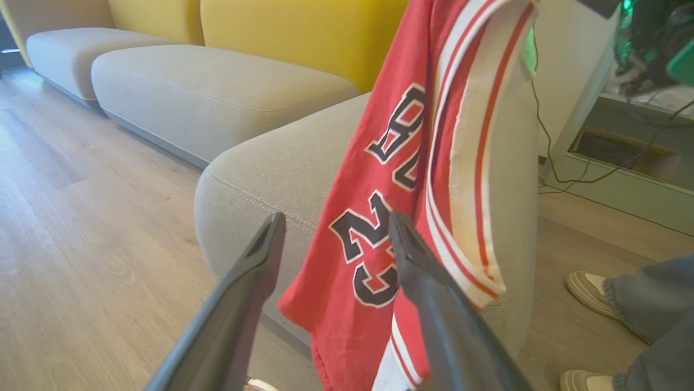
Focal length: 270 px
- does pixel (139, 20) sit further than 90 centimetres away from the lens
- yes
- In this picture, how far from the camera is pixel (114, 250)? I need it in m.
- 0.686 metres
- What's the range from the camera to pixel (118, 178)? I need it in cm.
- 94.7 centimetres
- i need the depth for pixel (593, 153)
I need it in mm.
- 1024 millimetres
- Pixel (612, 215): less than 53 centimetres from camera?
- no
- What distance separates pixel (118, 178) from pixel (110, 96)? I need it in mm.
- 437 millimetres
